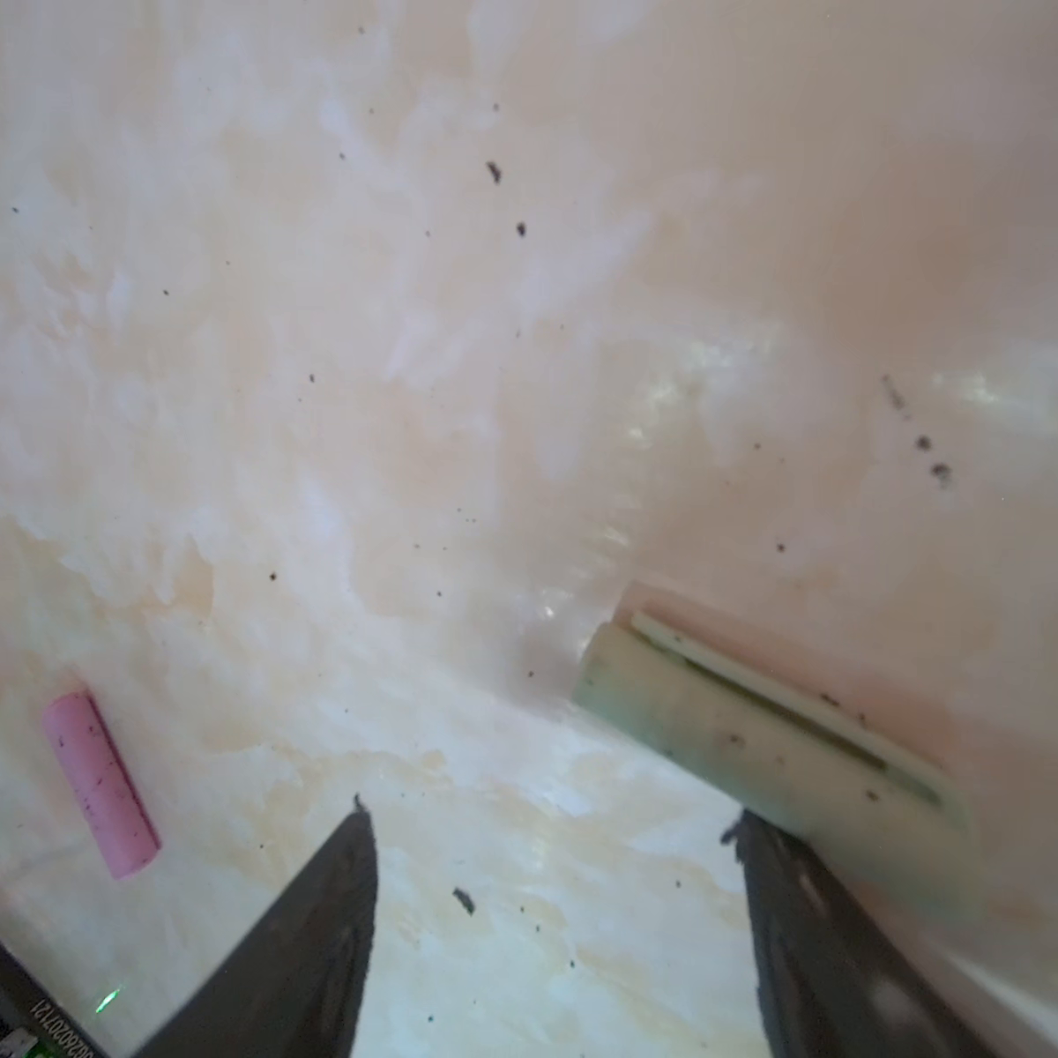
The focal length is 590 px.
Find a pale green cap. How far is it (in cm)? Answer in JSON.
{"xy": [757, 733], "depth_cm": 8.6}
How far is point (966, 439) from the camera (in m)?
0.072
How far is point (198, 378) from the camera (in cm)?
13.1
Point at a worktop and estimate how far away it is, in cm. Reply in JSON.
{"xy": [527, 274], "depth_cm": 9.1}
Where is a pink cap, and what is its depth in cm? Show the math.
Position in the image: (98, 792)
Edge pixels: (60, 696), (140, 869)
Apparent size = sqrt((140 - 60)**2 + (869 - 696)**2) = 191 px
Physical size ~ 5.8 cm
Distance from the camera = focal length * physical size / apparent size = 590 * 5.8 / 191 = 17.9 cm
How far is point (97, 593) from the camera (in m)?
0.176
